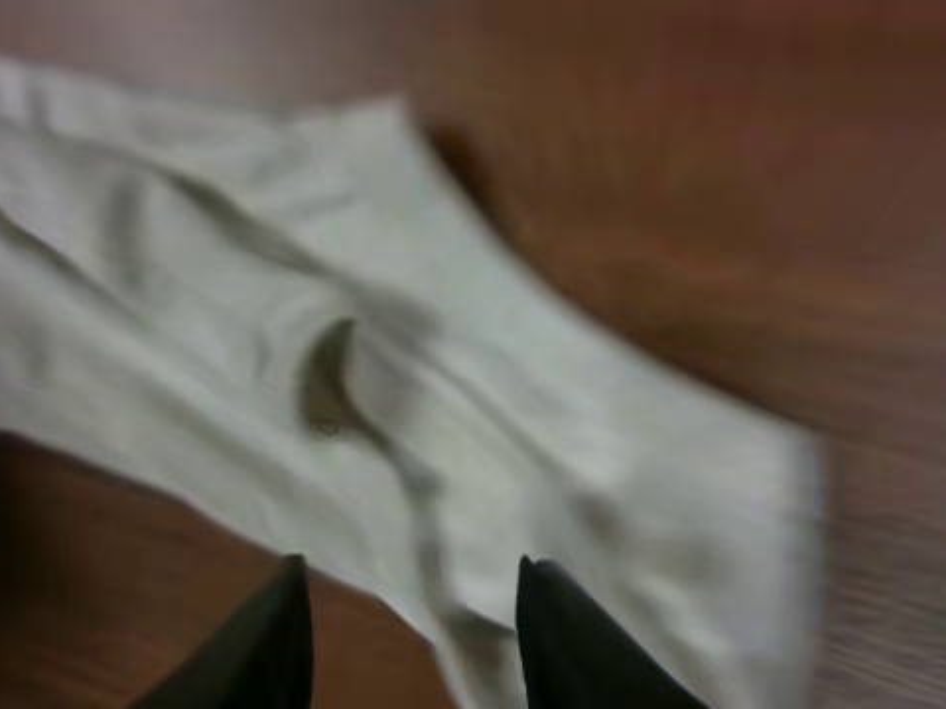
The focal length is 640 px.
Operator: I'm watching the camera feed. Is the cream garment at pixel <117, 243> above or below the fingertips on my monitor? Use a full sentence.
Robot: The cream garment at pixel <117, 243> appears above the fingertips in the photo.
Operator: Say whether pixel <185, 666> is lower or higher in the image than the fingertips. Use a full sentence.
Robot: In the image, pixel <185, 666> appears lower than the fingertips.
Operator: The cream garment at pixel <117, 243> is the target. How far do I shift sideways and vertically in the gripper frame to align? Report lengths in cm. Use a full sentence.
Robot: To line the gripper up with the cream garment at pixel <117, 243> in its own frame, it should move 7.5 cm to the left and 3.2 cm up.
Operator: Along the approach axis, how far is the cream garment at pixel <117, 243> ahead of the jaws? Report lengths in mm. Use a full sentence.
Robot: Projected onto the approach axis, the distance from the fingertips to the cream garment at pixel <117, 243> comes to 77 mm.
